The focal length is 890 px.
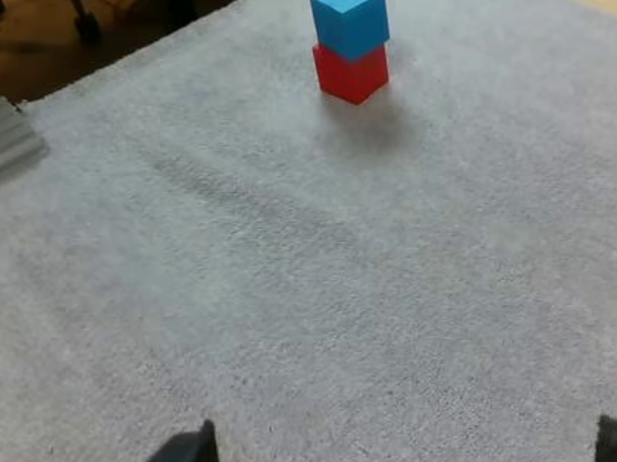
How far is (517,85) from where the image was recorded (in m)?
0.659

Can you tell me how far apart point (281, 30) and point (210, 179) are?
7.54 inches

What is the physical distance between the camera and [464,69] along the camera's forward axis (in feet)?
2.245

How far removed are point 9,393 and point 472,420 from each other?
0.268 m

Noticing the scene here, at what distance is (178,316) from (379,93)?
0.244 m

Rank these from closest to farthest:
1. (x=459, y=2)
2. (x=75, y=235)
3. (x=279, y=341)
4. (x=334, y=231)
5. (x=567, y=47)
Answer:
(x=279, y=341) < (x=334, y=231) < (x=75, y=235) < (x=567, y=47) < (x=459, y=2)

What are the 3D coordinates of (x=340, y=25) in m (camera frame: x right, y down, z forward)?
(0.022, -0.145, 0.632)

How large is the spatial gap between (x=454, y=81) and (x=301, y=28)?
0.158m

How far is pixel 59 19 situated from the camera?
7.544 ft

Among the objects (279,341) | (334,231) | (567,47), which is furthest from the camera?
(567,47)

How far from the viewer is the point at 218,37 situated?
77.7 cm

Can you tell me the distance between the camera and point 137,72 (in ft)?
2.484

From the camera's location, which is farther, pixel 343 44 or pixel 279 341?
pixel 343 44

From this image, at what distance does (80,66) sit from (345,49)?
160.6 cm

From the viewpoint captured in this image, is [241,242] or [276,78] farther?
[276,78]

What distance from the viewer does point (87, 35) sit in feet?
7.227

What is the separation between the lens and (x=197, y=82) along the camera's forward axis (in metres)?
0.732

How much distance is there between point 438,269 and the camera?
0.543 m

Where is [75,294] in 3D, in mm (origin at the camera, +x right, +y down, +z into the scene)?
(-148, 40, 582)

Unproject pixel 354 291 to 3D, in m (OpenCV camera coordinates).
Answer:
(0.028, 0.037, 0.542)

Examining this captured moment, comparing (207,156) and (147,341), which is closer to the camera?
(147,341)

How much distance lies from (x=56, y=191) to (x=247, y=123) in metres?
0.147

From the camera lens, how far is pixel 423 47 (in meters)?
0.715
